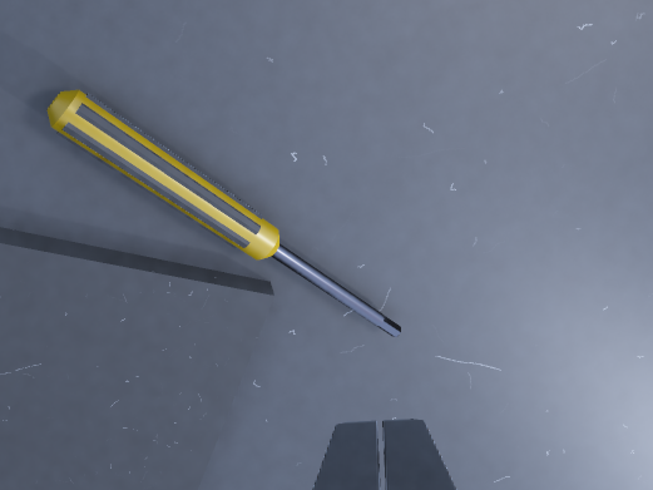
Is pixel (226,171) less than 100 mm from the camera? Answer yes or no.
no
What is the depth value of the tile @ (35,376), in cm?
about 19.3 cm
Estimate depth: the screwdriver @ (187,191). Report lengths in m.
about 0.173 m
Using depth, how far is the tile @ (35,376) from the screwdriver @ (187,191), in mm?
about 77 mm
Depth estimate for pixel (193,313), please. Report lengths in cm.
about 19.6 cm
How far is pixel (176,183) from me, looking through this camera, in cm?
about 17.1 cm
